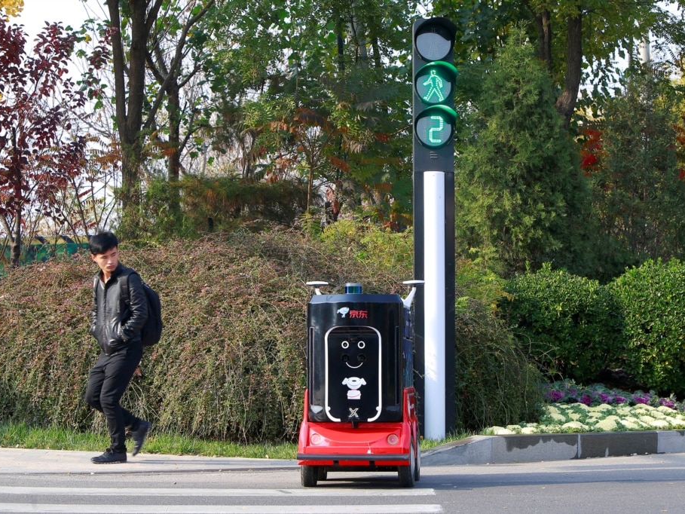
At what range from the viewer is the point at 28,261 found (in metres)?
27.9

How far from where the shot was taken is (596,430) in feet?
60.9

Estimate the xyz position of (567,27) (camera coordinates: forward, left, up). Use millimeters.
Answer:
(39103, -4912, 5002)

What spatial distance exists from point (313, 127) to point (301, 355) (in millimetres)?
18634

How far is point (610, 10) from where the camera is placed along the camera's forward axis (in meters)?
36.5

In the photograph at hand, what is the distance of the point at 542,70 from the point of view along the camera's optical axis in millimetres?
29079

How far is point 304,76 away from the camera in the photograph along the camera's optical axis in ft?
128

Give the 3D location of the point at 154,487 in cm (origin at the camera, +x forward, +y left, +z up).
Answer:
(1373, 143, -176)

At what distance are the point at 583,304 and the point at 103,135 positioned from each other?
19.7 metres

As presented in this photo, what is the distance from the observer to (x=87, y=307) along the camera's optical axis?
19.1 m

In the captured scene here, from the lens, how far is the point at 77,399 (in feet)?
59.6

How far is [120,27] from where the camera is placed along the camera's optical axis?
121 feet

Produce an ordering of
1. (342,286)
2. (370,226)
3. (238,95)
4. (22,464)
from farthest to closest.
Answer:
(238,95), (370,226), (342,286), (22,464)

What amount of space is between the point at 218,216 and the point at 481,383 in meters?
15.8

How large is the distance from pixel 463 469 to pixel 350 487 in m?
2.20

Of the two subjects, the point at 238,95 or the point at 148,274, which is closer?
the point at 148,274

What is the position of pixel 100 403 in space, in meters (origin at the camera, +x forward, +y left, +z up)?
(14.80, 1.99, -1.21)

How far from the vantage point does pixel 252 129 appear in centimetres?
3663

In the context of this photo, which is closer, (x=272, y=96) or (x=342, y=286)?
(x=342, y=286)

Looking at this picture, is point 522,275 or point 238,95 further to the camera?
point 238,95

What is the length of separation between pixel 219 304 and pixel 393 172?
2019 centimetres

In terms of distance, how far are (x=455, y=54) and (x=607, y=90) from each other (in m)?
4.22

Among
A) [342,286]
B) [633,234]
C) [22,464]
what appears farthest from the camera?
[633,234]
